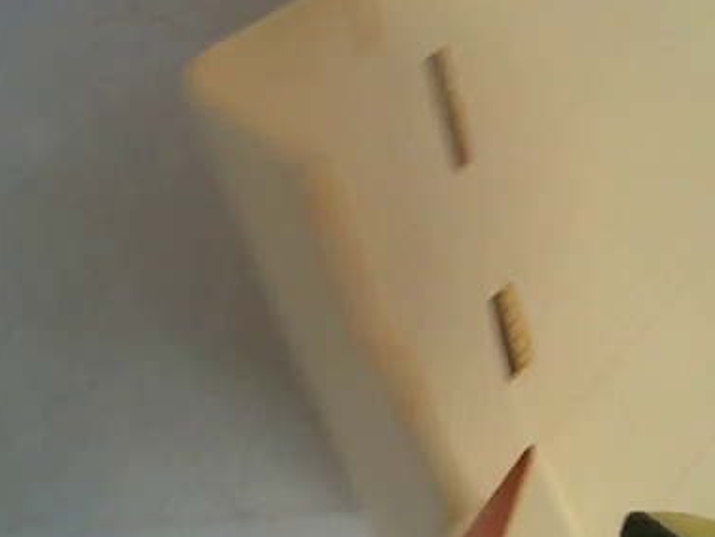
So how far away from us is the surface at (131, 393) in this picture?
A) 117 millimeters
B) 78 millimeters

A

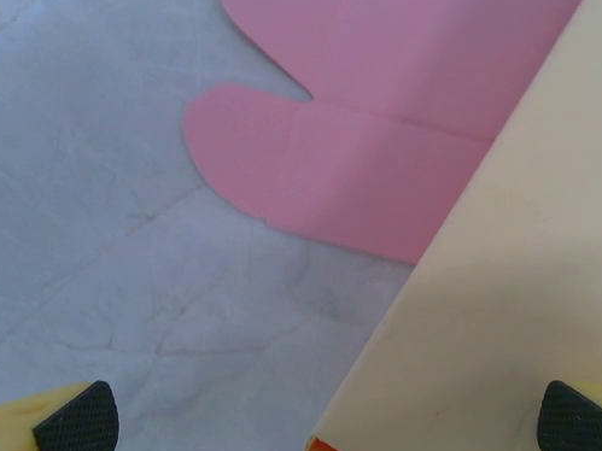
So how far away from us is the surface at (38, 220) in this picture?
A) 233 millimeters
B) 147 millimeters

B

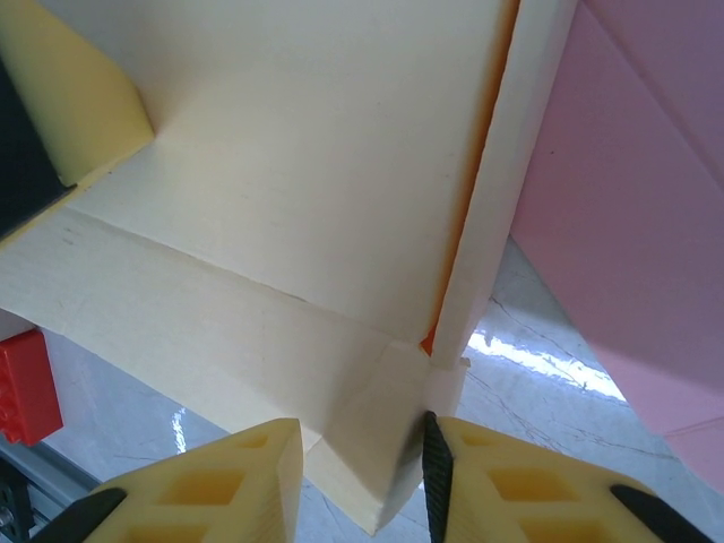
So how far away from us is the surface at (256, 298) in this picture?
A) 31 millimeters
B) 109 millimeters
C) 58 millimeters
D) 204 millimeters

B

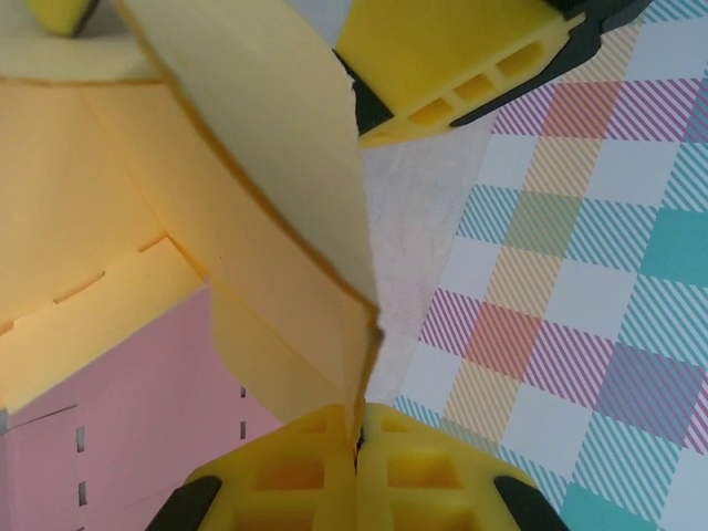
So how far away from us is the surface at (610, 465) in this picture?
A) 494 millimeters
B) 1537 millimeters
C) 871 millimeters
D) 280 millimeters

A

